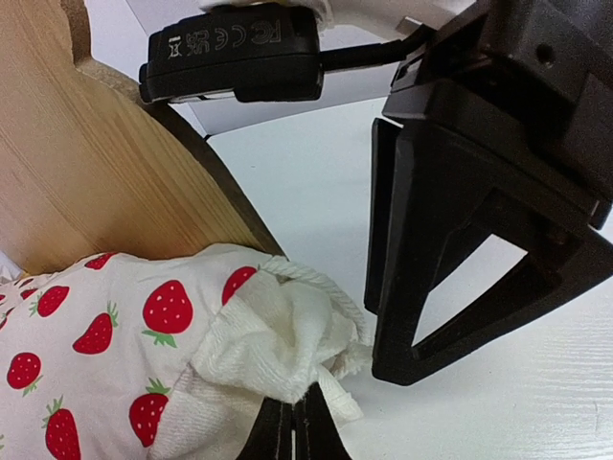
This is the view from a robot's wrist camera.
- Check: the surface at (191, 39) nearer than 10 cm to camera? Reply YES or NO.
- YES
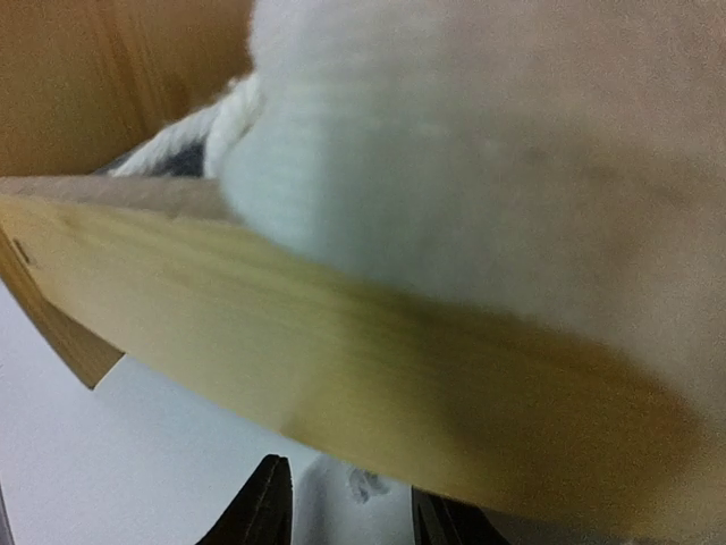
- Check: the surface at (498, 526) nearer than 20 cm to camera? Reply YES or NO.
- YES
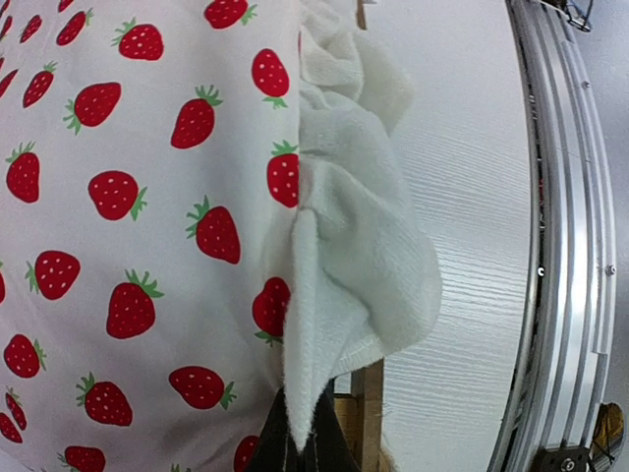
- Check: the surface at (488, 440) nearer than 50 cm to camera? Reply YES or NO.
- YES
